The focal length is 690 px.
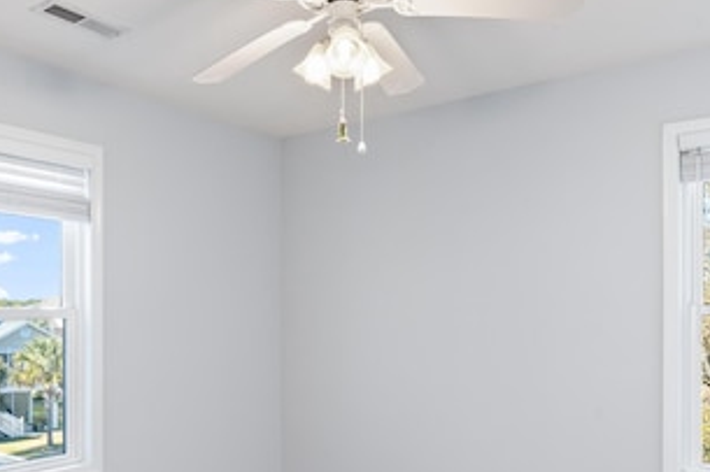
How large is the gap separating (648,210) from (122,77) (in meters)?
2.54

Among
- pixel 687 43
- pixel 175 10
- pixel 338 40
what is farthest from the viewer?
pixel 687 43

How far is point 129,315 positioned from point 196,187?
872 millimetres

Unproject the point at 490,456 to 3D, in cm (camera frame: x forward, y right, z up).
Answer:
(360, 70, -117)

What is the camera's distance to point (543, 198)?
3.60m

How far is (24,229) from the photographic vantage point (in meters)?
3.11

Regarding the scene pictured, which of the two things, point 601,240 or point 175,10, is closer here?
point 175,10

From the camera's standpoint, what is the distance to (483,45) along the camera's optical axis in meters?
3.13

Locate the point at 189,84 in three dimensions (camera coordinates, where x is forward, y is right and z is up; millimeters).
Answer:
(3493, -836, 738)

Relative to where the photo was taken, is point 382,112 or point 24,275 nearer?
point 24,275

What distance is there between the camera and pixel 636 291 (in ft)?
10.9

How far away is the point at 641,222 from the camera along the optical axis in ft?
11.0

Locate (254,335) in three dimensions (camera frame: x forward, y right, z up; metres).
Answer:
(4.25, -0.64, -0.64)

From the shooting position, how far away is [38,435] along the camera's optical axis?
3.07 metres

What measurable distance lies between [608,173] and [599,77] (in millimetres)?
455

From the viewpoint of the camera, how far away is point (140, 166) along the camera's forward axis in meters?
3.60

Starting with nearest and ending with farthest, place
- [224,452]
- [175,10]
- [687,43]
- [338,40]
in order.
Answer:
[338,40] < [175,10] < [687,43] < [224,452]

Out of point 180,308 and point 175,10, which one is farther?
point 180,308

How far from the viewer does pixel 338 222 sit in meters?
4.29

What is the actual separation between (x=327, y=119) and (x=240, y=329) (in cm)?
135

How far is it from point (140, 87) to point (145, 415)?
169cm

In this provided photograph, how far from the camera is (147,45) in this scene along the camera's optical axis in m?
2.98

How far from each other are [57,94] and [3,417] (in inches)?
59.7
